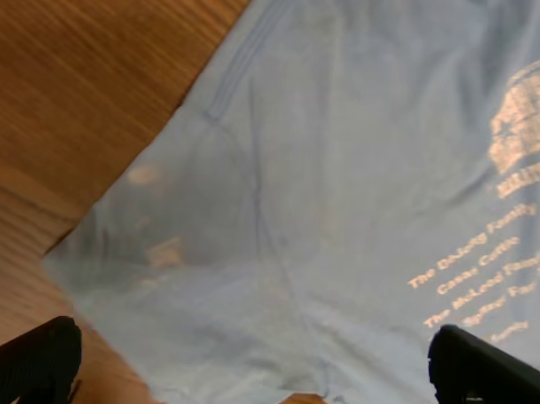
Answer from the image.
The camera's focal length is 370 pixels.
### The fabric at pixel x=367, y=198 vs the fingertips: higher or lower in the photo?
higher

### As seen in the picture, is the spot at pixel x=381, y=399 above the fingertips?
no

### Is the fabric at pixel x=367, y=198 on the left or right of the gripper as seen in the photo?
right

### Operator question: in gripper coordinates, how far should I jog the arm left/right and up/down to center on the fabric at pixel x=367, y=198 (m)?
right 0.075 metres, down 0.034 metres

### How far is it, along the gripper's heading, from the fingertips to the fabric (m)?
0.159 metres

